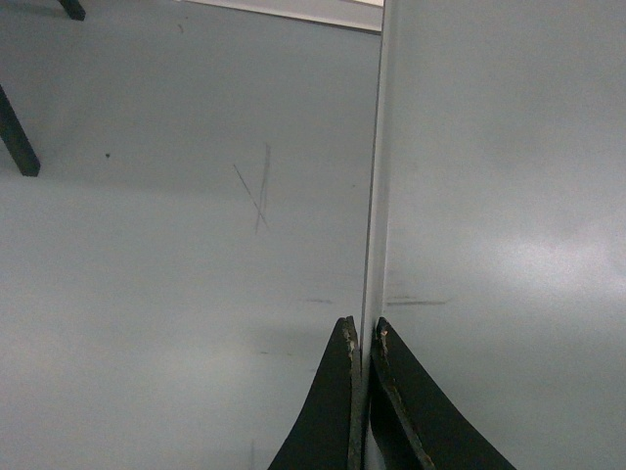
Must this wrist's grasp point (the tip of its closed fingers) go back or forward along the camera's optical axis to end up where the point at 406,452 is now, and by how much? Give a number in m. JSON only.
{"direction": "back", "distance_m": 0.030}

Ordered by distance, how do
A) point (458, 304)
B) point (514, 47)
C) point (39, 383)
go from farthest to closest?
point (39, 383), point (514, 47), point (458, 304)

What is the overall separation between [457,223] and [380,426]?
6.1cm

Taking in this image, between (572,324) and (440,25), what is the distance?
10.1 cm

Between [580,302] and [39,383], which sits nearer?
[580,302]

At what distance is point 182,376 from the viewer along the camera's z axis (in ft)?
2.91

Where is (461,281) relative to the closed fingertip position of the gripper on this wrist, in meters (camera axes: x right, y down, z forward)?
(0.030, -0.012, 0.010)

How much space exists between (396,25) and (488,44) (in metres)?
0.03

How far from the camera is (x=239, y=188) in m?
1.06

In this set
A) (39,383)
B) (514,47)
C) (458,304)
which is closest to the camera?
(458,304)

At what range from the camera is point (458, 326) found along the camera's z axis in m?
0.11

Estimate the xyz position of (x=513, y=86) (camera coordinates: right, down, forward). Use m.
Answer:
(0.061, -0.051, 0.128)

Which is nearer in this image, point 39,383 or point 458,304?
point 458,304

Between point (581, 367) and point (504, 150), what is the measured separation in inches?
2.66

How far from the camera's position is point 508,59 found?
0.424 feet

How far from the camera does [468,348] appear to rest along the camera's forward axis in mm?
109

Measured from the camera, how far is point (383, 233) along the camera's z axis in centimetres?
11.5

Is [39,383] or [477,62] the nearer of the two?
[477,62]

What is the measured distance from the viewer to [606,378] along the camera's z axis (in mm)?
113

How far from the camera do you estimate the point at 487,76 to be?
127 mm

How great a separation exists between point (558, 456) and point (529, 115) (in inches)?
3.97

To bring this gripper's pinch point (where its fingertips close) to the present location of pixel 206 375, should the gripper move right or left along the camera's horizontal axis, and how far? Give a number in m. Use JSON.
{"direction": "left", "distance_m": 0.271}

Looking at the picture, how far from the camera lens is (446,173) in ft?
0.39

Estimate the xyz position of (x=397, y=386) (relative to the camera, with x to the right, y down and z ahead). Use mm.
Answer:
(14, 27, 75)

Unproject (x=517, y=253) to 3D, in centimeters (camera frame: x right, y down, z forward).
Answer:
(5.8, 0.3, 11.7)

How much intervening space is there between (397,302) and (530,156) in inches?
2.57

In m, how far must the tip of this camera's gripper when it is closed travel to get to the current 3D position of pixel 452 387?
0.03
